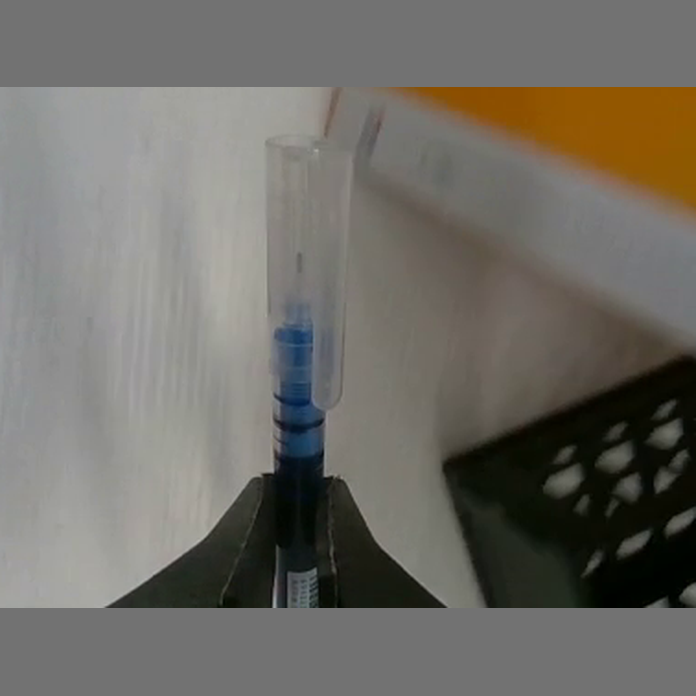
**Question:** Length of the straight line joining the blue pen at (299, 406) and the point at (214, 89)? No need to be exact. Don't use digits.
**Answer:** fourteen centimetres

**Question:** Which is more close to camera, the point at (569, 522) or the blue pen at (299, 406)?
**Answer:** the blue pen at (299, 406)

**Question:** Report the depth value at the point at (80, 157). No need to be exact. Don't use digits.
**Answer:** twenty-three centimetres

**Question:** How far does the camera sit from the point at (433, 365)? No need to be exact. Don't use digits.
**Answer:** twenty-seven centimetres

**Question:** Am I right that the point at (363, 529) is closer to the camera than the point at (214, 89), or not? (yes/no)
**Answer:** yes

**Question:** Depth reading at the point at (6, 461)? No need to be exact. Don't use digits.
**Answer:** twenty-three centimetres

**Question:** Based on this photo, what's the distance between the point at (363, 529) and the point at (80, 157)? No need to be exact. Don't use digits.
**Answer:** seventeen centimetres

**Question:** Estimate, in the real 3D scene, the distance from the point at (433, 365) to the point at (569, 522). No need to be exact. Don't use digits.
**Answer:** eight centimetres

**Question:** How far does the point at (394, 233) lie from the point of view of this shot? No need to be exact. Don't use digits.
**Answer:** twenty-six centimetres

